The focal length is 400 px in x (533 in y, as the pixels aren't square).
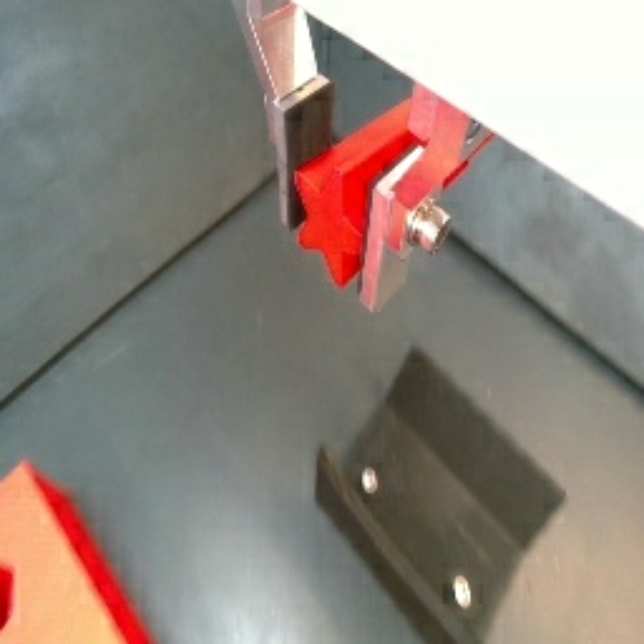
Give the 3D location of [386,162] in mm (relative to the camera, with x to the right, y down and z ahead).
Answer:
(24, -41, 133)

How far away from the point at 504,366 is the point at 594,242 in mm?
105

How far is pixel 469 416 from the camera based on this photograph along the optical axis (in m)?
0.27

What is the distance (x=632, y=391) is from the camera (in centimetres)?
31.4

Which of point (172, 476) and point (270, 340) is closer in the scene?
point (172, 476)

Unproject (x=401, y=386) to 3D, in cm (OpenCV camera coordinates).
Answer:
(6.5, 3.4, 29.4)

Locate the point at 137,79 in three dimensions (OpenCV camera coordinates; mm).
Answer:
(-151, -157, 332)

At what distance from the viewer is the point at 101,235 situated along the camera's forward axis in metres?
0.33

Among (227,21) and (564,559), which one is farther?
(227,21)

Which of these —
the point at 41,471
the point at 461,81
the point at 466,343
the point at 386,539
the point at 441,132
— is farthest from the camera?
the point at 466,343

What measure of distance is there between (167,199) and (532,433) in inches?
13.27

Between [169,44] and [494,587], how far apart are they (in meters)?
0.41

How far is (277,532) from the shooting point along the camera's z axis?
0.27 metres

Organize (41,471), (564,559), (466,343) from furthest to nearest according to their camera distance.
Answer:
(466,343) → (41,471) → (564,559)

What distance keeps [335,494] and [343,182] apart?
0.15 metres

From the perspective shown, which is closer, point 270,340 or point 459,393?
point 459,393

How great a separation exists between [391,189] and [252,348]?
0.24 metres

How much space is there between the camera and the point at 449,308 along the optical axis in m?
0.35

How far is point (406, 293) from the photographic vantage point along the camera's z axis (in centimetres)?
35.5

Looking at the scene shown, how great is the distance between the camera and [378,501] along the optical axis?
270 mm

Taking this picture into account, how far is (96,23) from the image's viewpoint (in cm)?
31.4

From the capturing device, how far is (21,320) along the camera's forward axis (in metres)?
0.30

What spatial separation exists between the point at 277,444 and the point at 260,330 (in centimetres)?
7.8
